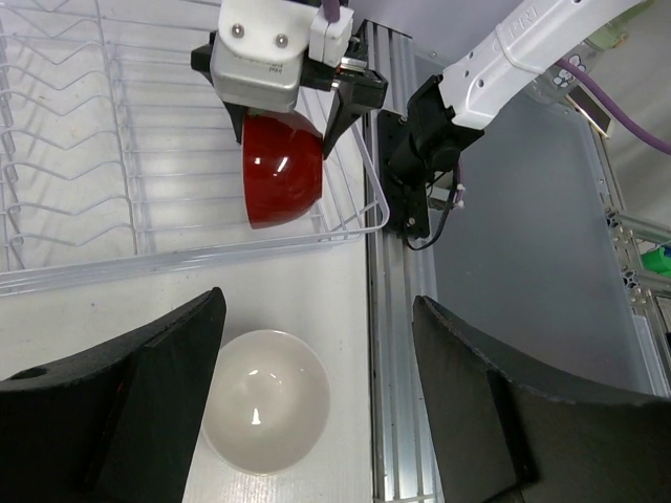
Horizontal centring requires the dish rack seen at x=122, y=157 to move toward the right.
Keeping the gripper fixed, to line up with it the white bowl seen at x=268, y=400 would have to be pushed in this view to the right.
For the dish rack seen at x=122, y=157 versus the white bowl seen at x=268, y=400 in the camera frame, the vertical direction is up.
